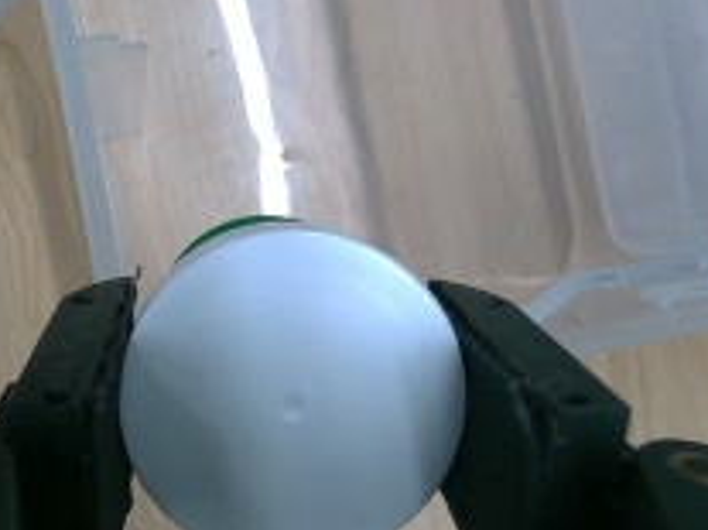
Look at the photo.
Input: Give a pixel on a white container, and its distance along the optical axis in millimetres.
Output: <285, 384>, 85 millimetres
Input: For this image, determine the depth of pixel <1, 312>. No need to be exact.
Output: approx. 253 millimetres
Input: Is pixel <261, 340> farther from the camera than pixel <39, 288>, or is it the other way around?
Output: pixel <39, 288>
